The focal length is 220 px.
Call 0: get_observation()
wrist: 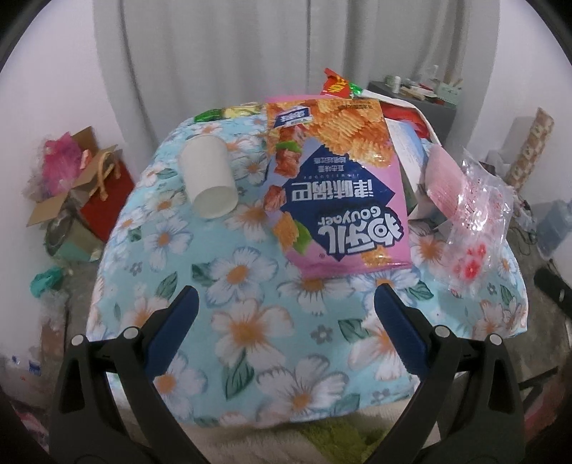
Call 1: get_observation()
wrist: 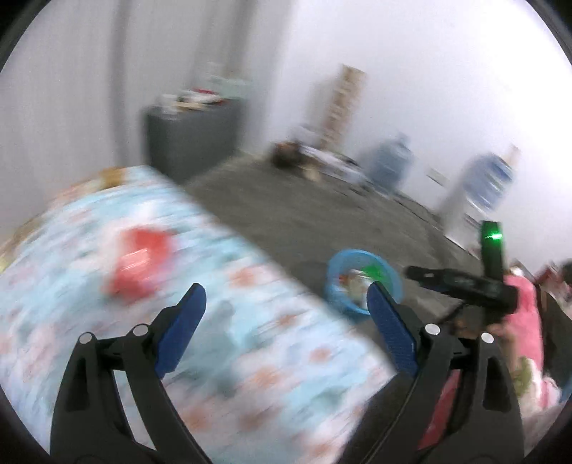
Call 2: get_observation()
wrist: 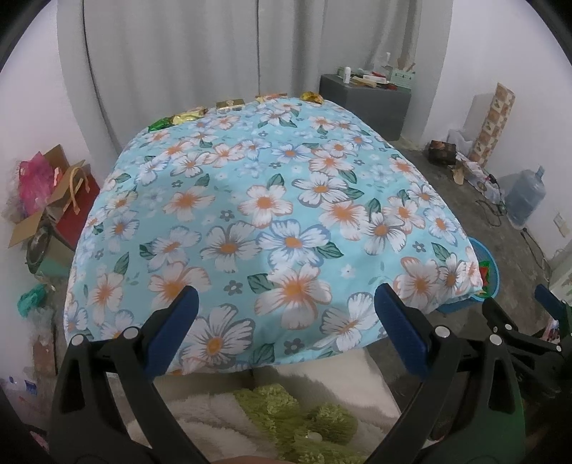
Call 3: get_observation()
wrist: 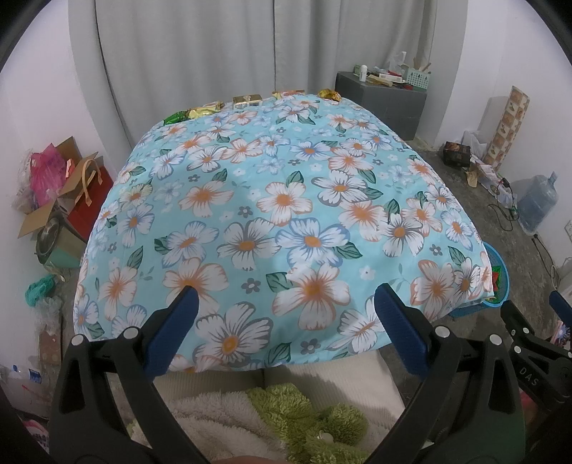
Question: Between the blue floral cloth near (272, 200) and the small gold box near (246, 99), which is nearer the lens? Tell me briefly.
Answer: the blue floral cloth

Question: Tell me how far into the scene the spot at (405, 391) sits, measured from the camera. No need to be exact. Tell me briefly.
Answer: That's 48 cm.

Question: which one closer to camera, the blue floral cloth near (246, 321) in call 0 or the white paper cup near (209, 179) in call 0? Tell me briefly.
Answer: The blue floral cloth is the nearer one.

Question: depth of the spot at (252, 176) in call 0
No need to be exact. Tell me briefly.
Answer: Depth: 27 cm.

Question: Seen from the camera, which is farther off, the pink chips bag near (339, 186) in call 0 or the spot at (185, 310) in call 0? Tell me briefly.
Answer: The more distant is the pink chips bag near (339, 186) in call 0.

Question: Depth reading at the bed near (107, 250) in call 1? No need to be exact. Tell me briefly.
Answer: About 23 cm.

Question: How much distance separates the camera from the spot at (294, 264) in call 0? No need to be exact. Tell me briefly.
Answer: Approximately 19 cm.

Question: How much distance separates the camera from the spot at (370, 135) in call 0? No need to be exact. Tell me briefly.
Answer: The depth is 20 cm.

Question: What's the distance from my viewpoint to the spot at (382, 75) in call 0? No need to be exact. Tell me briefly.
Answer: Maybe 105 cm.

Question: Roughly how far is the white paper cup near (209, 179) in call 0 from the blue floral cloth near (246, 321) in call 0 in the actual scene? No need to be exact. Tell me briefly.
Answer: Looks like 14 cm.

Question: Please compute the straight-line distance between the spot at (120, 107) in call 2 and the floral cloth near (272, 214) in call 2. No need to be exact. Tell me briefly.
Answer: I'd say 124 cm.

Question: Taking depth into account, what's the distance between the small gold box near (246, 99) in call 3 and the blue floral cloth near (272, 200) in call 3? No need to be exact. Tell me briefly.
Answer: Close to 36 cm.

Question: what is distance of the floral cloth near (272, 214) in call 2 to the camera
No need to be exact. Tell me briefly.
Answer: I'd estimate 26 cm.

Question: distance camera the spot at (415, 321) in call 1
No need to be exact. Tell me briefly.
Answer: Estimated at 7 cm.

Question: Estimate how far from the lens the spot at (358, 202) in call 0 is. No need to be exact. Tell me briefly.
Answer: The camera is 19 cm from the spot at (358, 202) in call 0.

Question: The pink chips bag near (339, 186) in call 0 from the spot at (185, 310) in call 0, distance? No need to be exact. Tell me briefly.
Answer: Looks like 16 cm.

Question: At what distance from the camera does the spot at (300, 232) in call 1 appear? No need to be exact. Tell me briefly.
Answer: 107 cm.

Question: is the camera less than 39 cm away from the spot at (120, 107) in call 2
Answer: no

